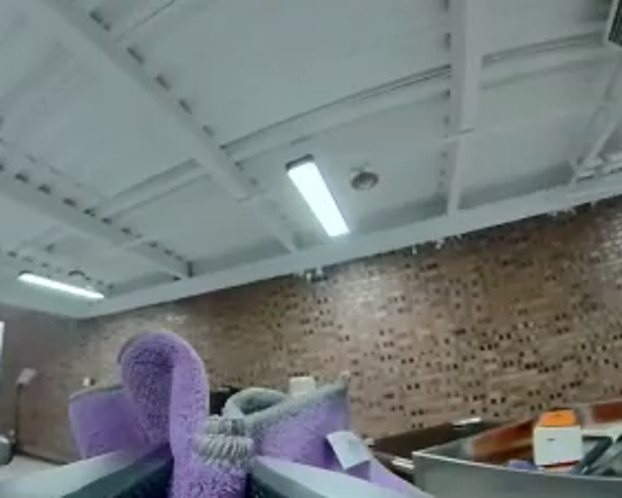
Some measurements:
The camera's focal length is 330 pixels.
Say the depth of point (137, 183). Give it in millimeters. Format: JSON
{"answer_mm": 3712}
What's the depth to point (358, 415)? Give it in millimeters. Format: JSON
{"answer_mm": 4509}
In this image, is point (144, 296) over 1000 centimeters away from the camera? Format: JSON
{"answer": false}
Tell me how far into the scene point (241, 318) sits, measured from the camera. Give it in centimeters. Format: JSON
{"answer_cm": 551.6}
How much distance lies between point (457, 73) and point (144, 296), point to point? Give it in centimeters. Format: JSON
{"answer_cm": 618.3}
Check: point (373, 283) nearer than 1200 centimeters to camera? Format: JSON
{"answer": true}
